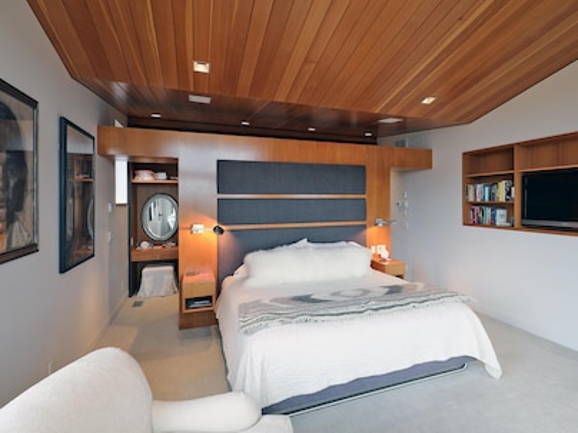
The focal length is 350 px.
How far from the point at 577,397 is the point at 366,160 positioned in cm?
329

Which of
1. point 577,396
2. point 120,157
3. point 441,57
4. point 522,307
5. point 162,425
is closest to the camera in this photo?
point 162,425

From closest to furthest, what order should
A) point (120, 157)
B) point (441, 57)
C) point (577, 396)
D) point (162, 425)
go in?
point (162, 425) < point (577, 396) < point (441, 57) < point (120, 157)

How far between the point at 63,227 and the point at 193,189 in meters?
1.49

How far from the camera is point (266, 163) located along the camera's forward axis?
4.51m

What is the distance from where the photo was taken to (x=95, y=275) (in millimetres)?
3897

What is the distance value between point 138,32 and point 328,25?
1.39 m

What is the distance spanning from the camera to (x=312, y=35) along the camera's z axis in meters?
2.72

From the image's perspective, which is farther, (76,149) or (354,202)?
(354,202)

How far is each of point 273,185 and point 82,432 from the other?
11.5ft

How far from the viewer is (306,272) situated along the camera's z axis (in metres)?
3.90

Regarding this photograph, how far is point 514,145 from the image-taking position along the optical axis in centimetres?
370

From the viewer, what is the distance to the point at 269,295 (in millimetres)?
3341

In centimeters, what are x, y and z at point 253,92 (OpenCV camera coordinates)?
(-31, -124, 358)

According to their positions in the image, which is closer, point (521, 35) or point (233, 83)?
point (521, 35)

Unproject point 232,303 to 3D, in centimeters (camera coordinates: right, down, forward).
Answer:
(-47, 78, 326)

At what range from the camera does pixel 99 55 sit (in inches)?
117

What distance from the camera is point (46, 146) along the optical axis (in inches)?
106

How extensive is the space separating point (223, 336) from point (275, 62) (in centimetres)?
243

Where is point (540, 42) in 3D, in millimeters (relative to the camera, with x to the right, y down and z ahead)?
(2171, -1508, 2733)

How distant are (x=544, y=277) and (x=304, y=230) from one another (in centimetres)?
284

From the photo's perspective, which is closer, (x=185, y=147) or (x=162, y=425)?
(x=162, y=425)

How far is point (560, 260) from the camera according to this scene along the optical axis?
325cm
